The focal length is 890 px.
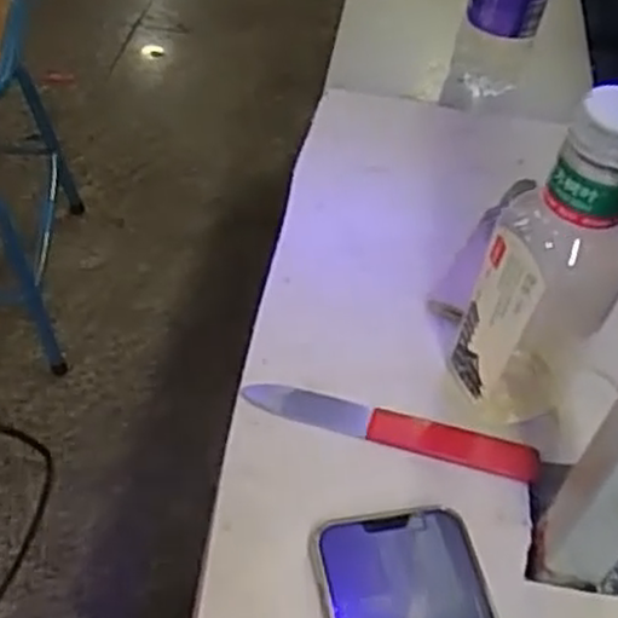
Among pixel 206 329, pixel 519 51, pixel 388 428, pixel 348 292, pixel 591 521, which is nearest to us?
pixel 591 521

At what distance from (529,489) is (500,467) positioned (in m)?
0.019

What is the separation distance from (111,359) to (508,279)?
1.043m

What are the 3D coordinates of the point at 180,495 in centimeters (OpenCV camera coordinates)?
(-18.3, 26.0, 127.4)

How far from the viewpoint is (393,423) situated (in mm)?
523

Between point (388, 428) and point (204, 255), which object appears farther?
point (204, 255)

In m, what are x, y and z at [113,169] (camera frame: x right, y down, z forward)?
(-0.379, -0.270, 1.685)

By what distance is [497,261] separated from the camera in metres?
0.475

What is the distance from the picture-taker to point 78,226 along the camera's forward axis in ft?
5.155

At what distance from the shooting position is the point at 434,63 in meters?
0.785

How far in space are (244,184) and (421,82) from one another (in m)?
0.937

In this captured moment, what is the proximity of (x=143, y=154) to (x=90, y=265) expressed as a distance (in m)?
0.317

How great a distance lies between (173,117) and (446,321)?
4.448 feet

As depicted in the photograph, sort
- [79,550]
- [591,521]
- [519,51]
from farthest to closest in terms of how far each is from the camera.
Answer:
[79,550]
[519,51]
[591,521]

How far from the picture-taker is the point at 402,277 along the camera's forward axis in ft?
1.958

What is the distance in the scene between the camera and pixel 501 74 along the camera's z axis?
0.767m

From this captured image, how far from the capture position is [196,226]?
1.616 metres

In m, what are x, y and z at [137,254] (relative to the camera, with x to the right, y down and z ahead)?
(-0.302, -0.097, 1.545)

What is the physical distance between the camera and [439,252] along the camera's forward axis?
2.017 feet

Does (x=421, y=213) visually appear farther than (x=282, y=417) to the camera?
Yes

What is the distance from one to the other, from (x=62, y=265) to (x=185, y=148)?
0.400 meters

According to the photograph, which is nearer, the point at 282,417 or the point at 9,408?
the point at 282,417

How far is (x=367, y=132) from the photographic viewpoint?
69.9cm
